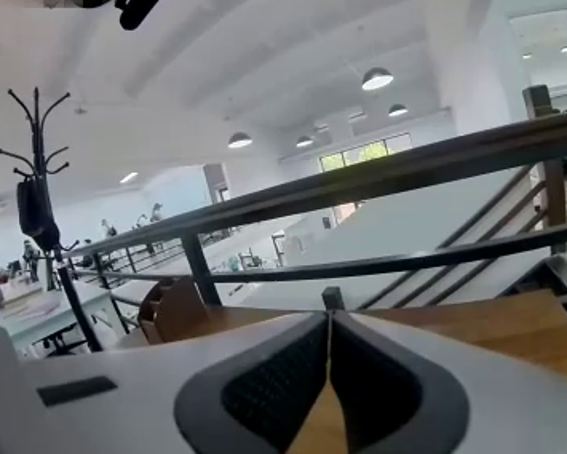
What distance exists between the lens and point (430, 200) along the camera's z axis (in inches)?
68.28

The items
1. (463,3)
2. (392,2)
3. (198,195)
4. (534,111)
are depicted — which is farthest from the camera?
(198,195)

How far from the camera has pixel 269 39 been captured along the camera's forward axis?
3.42 m

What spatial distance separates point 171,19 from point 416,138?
5.88 metres

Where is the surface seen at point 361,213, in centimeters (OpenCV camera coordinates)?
(71.5, -11.8, 214.1)

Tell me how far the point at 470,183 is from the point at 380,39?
12.560ft

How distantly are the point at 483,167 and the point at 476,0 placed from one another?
2.16m

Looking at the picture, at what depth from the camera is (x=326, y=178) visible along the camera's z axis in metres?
0.53

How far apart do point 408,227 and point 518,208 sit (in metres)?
0.92

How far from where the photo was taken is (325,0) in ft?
8.55

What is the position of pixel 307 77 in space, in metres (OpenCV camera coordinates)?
(0.423, -3.329, 4.800)

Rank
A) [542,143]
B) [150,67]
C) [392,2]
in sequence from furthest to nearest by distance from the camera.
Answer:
1. [150,67]
2. [392,2]
3. [542,143]

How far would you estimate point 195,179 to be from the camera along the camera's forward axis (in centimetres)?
656.1

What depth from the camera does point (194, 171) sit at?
652.0cm

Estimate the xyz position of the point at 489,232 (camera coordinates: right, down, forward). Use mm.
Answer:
(1587, 89, 1467)

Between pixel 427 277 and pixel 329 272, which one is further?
pixel 427 277

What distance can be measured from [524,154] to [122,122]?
631.8 centimetres

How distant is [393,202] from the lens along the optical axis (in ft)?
6.35

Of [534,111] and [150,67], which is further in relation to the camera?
[150,67]

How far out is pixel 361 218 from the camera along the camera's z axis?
2147mm

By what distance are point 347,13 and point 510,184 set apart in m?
3.58

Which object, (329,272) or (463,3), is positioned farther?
(463,3)

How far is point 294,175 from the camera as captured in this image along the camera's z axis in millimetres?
6855
